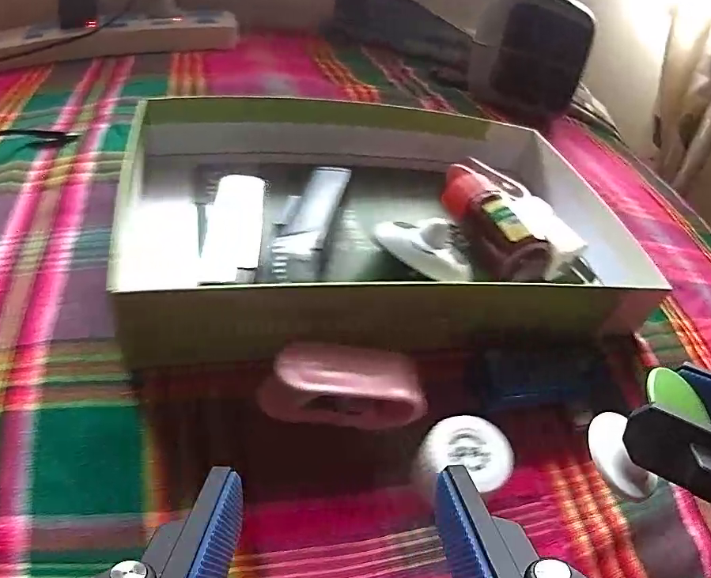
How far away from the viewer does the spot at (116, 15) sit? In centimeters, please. About 38.5 cm from the camera.
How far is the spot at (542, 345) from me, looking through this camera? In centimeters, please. I'd say 19.9 cm.
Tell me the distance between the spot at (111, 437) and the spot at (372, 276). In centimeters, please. Around 12.2 cm, point to point.
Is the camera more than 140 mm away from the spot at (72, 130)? yes
